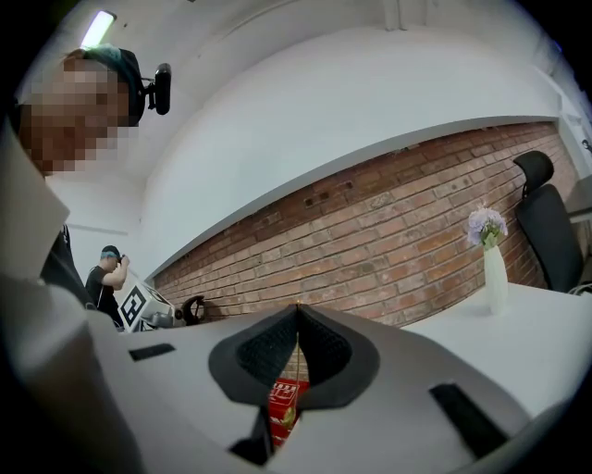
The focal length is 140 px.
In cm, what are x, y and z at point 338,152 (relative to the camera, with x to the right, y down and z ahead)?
(15.2, -31.3, 46.5)

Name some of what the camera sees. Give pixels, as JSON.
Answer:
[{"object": "handle", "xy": [297, 370]}]

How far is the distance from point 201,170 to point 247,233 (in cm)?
60.0

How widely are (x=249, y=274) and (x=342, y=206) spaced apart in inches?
23.13

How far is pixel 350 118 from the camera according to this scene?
45.8 cm

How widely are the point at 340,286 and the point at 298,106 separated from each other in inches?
35.00

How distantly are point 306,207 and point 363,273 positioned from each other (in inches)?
14.99

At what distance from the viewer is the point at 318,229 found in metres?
0.611

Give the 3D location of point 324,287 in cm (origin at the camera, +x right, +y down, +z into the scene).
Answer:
(11.4, 21.8, 57.0)

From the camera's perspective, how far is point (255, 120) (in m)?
0.672

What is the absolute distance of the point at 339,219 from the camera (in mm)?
582

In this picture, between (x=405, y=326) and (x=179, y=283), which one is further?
(x=179, y=283)

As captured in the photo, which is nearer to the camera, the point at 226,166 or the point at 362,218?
the point at 362,218

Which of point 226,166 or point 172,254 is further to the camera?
point 172,254

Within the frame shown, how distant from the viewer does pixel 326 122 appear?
0.497m

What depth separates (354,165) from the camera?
1.886 feet

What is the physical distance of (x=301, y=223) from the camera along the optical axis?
25.43 inches

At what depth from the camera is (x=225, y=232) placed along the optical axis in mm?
838
